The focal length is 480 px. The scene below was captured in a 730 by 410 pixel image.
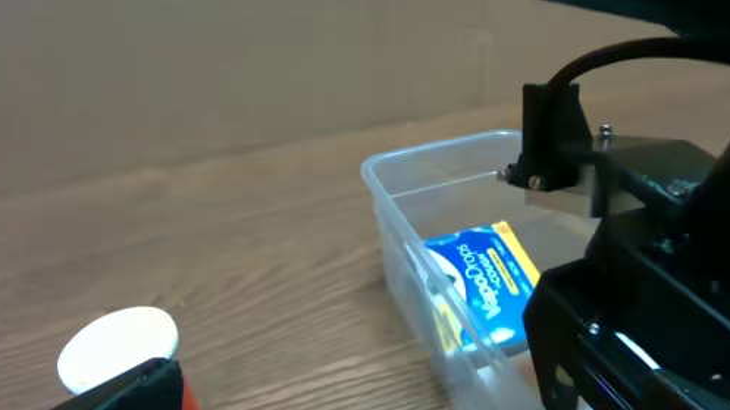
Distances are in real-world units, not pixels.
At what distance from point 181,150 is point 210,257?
21.6 cm

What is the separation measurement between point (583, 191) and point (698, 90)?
677 millimetres

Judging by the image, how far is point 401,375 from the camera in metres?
0.297

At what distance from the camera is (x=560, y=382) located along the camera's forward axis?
0.471 feet

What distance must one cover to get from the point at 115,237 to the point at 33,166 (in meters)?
0.172

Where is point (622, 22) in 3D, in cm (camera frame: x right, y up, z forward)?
(37.9, 27.0, 67.5)

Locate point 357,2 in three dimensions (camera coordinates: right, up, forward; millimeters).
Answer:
(-7, 236, 564)

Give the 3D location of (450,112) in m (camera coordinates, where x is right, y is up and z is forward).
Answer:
(0.120, 0.129, 0.662)

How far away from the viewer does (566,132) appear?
173 millimetres

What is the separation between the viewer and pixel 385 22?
1.917 feet

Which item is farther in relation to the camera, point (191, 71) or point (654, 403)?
point (191, 71)

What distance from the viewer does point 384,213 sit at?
30.1cm

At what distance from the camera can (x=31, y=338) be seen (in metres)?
0.359

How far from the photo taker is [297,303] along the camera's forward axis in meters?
0.362

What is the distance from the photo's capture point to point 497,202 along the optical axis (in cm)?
37.9

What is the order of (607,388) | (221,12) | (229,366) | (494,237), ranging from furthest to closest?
(221,12), (494,237), (229,366), (607,388)

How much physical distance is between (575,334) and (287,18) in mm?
511

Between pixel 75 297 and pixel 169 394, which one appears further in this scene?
pixel 75 297

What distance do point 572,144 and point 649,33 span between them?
0.684m

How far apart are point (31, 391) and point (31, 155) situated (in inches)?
12.64

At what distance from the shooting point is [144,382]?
8.6cm

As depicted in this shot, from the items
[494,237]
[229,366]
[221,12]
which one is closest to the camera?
[229,366]

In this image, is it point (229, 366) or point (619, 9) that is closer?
point (619, 9)
